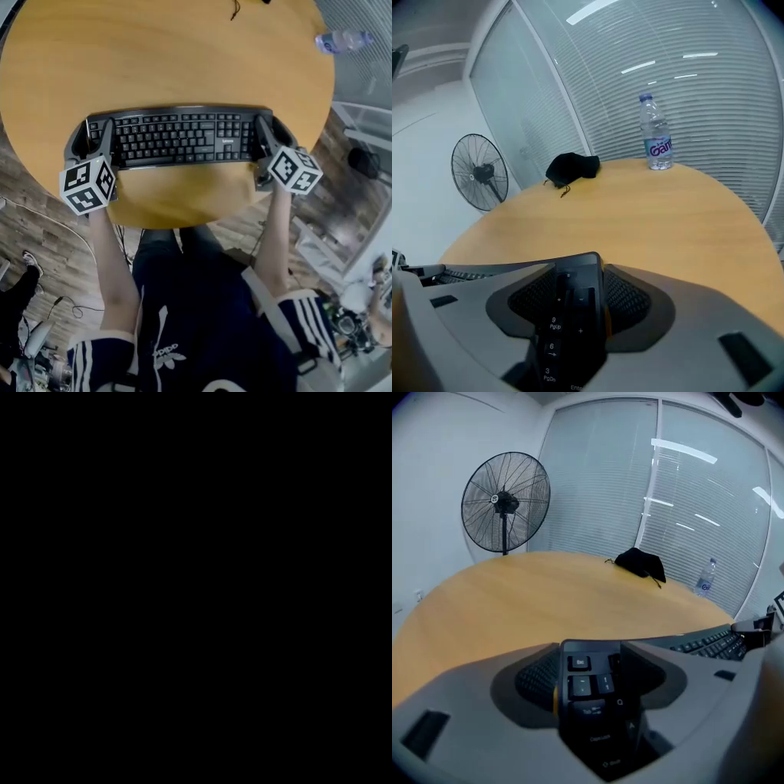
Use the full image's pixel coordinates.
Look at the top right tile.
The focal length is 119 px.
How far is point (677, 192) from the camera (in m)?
0.18
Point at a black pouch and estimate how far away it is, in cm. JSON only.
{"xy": [571, 168], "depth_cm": 43.2}
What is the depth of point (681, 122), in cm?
36.2
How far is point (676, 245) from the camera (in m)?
0.11
